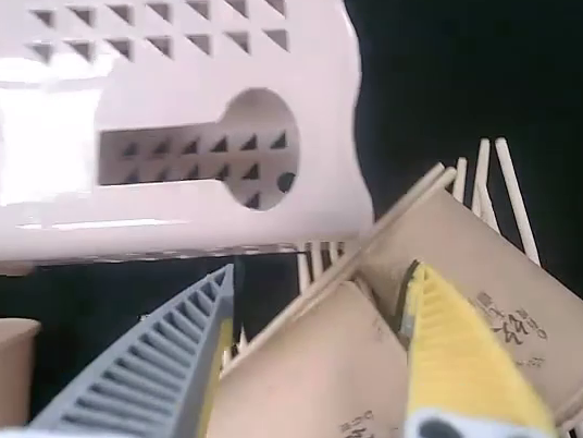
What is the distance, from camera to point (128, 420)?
0.264 ft

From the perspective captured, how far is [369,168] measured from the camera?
0.845 feet

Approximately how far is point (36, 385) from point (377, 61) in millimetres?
239

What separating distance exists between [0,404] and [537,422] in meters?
0.208

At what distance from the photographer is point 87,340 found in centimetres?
24.6

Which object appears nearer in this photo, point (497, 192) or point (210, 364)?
point (210, 364)

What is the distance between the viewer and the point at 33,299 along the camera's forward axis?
24.9 cm

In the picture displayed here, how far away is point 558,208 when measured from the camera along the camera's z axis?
0.832ft

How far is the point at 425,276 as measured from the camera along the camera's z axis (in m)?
0.128

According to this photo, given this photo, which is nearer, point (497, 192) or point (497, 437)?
point (497, 437)

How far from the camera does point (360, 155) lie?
0.847 ft

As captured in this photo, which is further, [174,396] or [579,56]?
[579,56]

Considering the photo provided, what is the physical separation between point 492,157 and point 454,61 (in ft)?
0.184

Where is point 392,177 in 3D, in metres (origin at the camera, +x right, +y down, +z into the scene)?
(0.052, -0.022, 0.256)

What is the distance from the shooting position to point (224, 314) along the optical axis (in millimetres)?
117

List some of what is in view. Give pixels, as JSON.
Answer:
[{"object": "basket", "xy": [324, 135]}]

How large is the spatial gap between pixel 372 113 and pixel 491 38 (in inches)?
3.08

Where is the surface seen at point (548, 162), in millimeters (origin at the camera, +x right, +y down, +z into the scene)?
(133, -29, 257)
